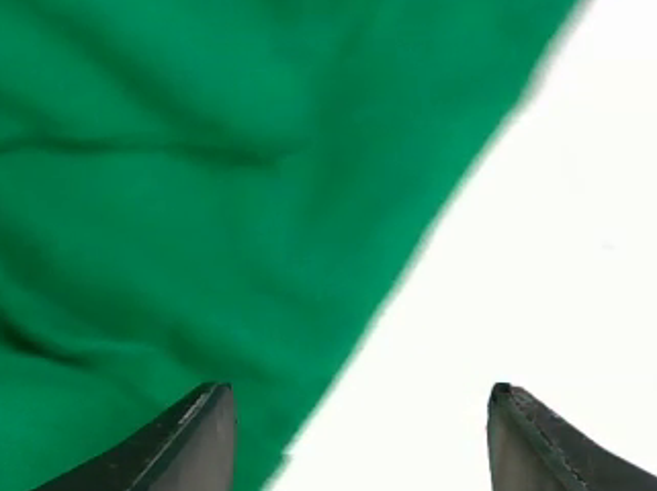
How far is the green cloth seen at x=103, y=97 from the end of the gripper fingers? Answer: Distance from the fingertips to the green cloth seen at x=103, y=97: 9.1 cm.
